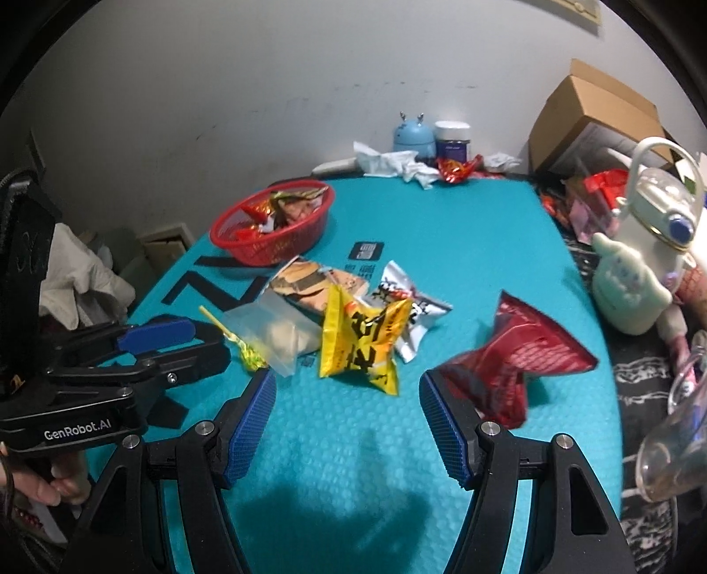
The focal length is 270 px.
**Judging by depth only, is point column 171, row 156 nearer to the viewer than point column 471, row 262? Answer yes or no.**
no

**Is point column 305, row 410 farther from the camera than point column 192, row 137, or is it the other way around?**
It would be point column 192, row 137.

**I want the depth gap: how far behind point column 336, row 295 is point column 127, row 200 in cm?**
59.3 centimetres.

